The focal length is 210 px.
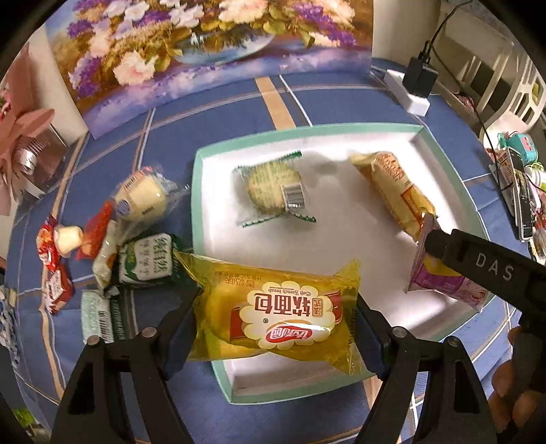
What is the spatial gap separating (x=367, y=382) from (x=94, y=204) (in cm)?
39.5

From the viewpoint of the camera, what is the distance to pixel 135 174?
0.179m

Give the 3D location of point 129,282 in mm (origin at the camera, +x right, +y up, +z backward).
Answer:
(-131, -44, -157)

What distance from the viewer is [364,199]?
19.7 centimetres

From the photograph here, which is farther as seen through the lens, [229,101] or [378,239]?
[229,101]

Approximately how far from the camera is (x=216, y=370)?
4.91 inches

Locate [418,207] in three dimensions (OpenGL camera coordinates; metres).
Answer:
(0.130, 0.024, -0.153)

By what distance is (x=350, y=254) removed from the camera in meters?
0.178

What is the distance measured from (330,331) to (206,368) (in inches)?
5.00

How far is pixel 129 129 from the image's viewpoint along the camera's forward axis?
0.281 m

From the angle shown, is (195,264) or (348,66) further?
(348,66)

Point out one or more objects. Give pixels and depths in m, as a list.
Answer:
- green packets (147,260): 0.163 m
- pink roll pack (440,280): 0.118 m
- yellow bread pack (273,318): 0.083 m

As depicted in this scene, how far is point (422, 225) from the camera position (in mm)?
139

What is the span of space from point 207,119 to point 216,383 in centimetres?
31.9

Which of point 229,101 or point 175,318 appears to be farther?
point 229,101

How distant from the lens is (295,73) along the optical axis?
30.2 centimetres

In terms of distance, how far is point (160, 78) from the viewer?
0.252 meters

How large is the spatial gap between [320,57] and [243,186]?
30.8 centimetres
